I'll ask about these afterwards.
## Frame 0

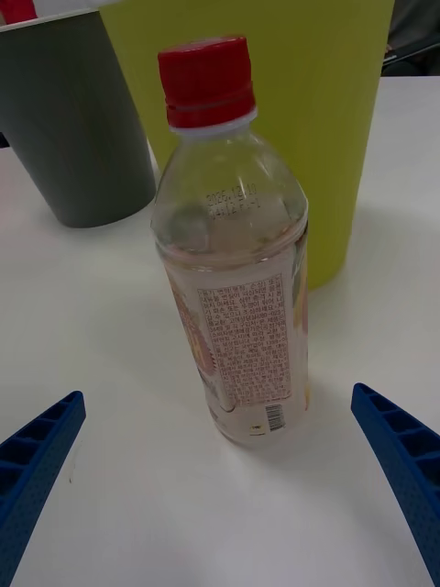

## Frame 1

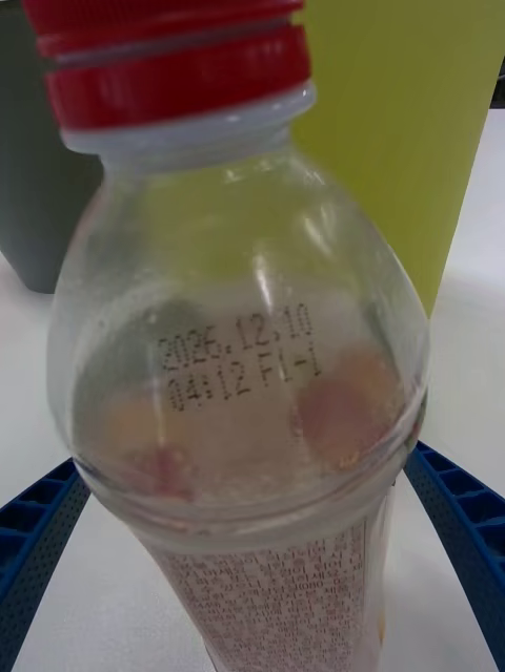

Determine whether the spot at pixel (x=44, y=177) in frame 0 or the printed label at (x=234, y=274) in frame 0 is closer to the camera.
The printed label at (x=234, y=274) in frame 0
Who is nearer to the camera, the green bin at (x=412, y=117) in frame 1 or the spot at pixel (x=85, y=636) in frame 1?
The green bin at (x=412, y=117) in frame 1
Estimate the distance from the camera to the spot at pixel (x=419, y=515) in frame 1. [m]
0.191 meters
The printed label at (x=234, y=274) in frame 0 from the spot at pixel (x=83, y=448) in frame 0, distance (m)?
0.177 meters
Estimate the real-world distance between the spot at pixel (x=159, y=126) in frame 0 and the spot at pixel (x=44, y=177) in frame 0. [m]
0.261 meters
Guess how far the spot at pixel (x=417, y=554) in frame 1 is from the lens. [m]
0.178 meters
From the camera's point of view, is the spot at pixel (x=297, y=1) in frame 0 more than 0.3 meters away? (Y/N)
N
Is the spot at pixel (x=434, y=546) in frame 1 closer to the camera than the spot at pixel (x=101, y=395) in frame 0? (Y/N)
Y
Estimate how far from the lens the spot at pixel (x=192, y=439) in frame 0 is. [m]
0.232 meters
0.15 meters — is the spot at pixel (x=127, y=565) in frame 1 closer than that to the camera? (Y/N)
N
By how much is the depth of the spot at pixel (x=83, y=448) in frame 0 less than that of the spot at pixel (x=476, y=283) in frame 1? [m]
0.081 meters
